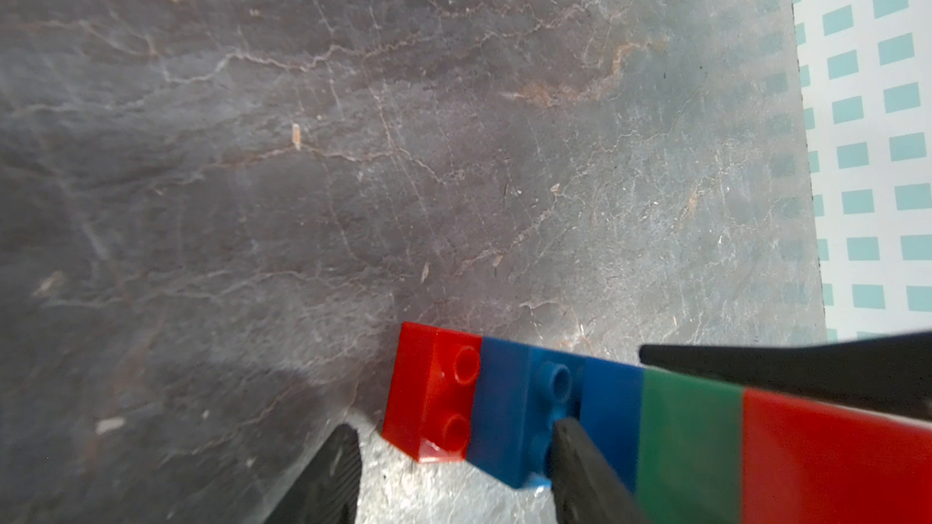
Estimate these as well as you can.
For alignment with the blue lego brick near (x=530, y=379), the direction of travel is right.
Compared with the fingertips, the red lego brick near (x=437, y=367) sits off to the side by 3 mm to the left.
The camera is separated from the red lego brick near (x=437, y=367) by 105 mm.
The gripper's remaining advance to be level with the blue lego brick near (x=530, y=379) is 9 mm.
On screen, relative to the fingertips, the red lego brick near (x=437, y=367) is higher.
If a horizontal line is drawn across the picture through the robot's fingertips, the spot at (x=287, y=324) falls above it.
